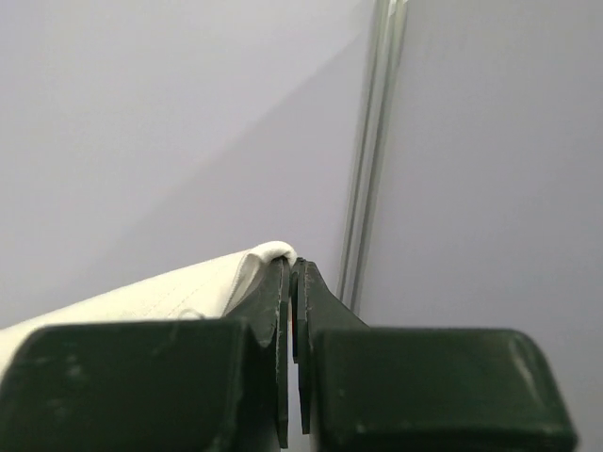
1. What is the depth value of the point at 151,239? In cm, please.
Approx. 45.2 centimetres.
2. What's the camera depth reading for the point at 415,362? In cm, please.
Approx. 3.2 centimetres.
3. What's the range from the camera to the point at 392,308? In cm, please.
Approx. 53.1 centimetres.
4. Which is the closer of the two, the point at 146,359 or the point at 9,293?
The point at 146,359.
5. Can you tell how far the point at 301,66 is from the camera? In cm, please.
Approx. 47.4 centimetres.
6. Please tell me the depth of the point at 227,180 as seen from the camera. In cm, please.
Approx. 47.4 centimetres.
